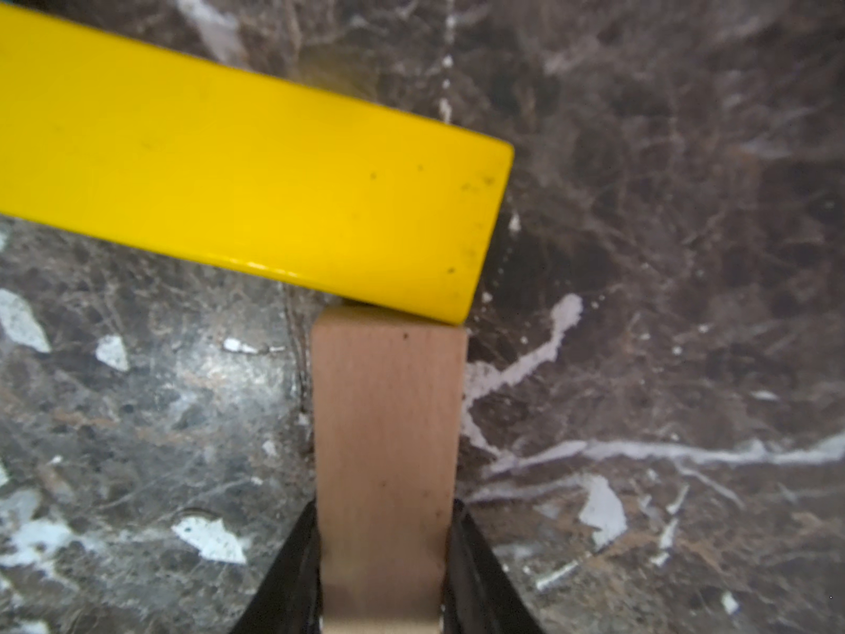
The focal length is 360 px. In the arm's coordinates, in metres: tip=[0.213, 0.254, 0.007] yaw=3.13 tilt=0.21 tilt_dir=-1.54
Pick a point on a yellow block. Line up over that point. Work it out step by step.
Yellow block: pixel (109, 137)
Spot straight below the gripper: (384, 520)
Offset right in the picture: about -0.044 m
Offset up in the picture: about 0.084 m
Picture right, in the arm's axes = (cos(yaw), sin(yaw)) = (cos(3.13), sin(3.13)) = (-1.000, 0.012)
Picture up, in the arm's axes = (-sin(yaw), cos(yaw)) = (-0.012, -1.000)
Move = offset right * picture right + offset up * picture up = -0.044 * (-1.000, 0.012) + 0.084 * (-0.012, -1.000) = (0.043, -0.085) m
Target = tip + move = (0.213, 0.254) + (0.043, -0.085) = (0.256, 0.169) m
Length of the move = sqrt(0.043^2 + (-0.085)^2) = 0.095 m
Lined up to begin with (within 0.02 m)? 0.095 >= 0.02, so no
